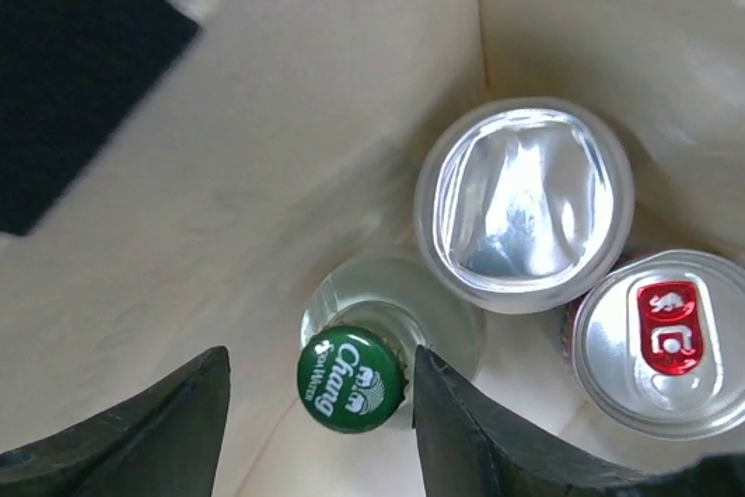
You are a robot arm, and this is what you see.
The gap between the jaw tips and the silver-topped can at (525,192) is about 6.9 centimetres.
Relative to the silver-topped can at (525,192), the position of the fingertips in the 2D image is lower.
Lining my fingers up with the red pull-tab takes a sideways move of 9.3 centimetres right.
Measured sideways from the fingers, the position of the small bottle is 1.7 centimetres right.
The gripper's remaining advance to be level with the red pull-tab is 1.0 centimetres.
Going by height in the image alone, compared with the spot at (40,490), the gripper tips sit higher.
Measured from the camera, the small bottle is 15.6 centimetres away.
